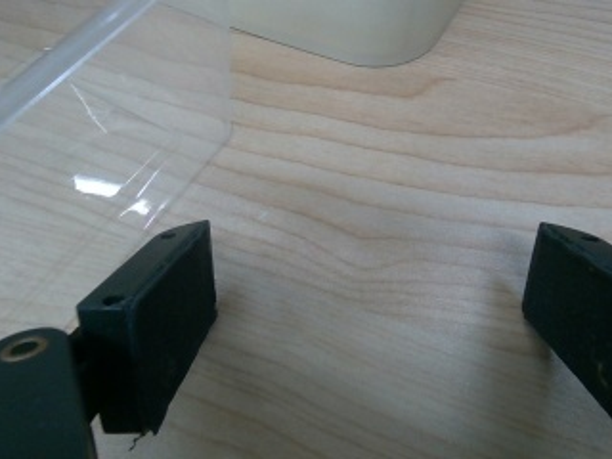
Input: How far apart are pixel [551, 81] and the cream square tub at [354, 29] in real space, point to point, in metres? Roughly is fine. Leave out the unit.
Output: 0.07
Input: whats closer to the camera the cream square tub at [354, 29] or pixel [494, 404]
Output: pixel [494, 404]
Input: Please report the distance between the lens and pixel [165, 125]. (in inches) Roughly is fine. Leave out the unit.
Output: 5
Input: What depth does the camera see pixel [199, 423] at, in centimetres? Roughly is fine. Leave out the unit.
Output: 9
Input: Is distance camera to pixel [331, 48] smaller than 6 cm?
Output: No.
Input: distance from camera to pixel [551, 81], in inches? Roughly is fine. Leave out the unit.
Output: 5
